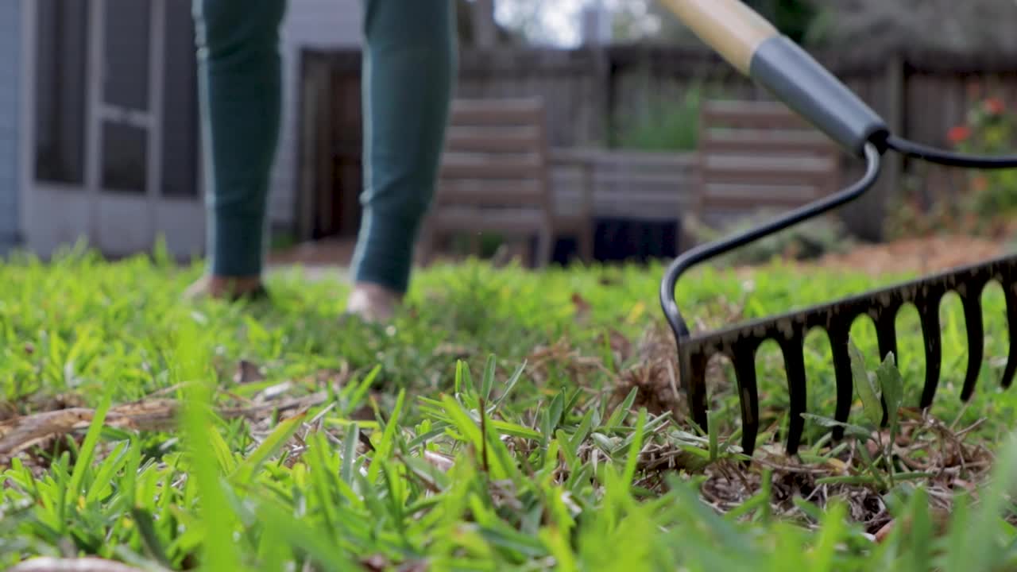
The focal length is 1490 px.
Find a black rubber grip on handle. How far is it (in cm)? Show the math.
Pixel: (817, 94)
Edges: (756, 48), (885, 148)
Size in the image = sqrt((885 - 756)^2 + (148 - 48)^2) = 163 px
Actual size ≈ 9.8 cm
Distance = focal length * actual size / size in the image = 1490 * 9.8 / 163 = 89.6 cm
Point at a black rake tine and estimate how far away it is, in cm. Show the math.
Pixel: (794, 388)
Edges: (794, 332), (795, 452)
Size in the image = sqrt((795 - 794)^2 + (452 - 332)^2) = 120 px
Actual size ≈ 6.6 cm
Distance = focal length * actual size / size in the image = 1490 * 6.6 / 120 = 82.0 cm
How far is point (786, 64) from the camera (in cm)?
90.4
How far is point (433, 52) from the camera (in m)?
1.143
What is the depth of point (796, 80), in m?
0.901
